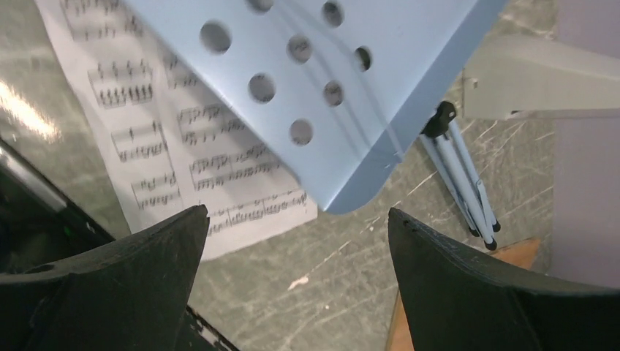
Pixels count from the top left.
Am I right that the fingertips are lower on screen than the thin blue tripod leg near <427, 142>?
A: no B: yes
B

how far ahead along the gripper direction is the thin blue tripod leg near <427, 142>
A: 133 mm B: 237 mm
B

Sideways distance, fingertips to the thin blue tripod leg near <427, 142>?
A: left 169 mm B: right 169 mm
B

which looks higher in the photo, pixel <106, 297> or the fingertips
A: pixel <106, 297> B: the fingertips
B

